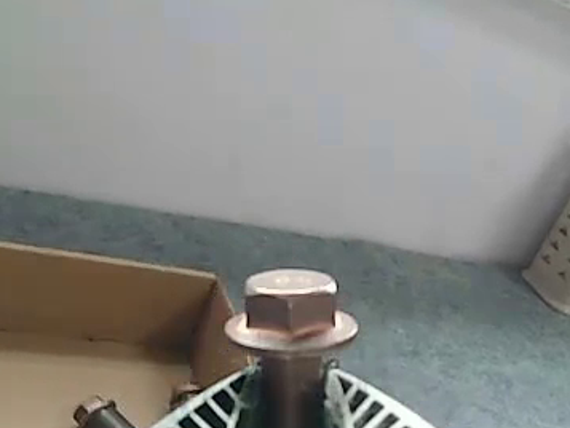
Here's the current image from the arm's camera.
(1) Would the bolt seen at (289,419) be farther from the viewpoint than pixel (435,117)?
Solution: No.
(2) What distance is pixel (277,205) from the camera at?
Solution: Around 56.3 cm.
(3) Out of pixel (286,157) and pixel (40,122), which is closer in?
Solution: Pixel (40,122).
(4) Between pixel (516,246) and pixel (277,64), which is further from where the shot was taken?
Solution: Pixel (516,246).
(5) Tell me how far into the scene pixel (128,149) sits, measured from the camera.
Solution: Around 49.8 cm.
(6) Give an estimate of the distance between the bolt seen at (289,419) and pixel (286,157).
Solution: Around 43.2 cm.
